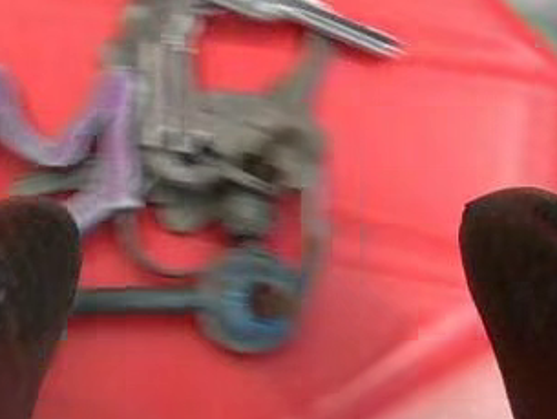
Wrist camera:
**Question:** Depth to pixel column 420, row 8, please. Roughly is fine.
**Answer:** 15 centimetres

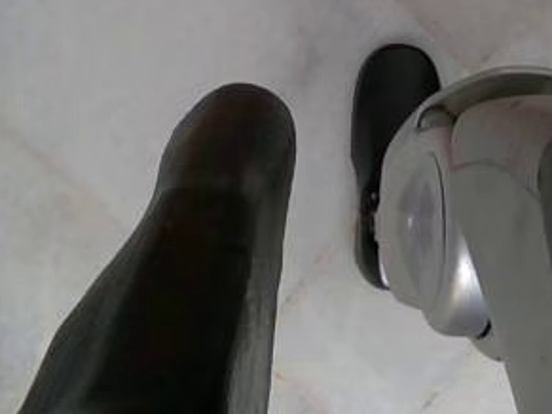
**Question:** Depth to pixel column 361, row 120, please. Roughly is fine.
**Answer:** 60 centimetres

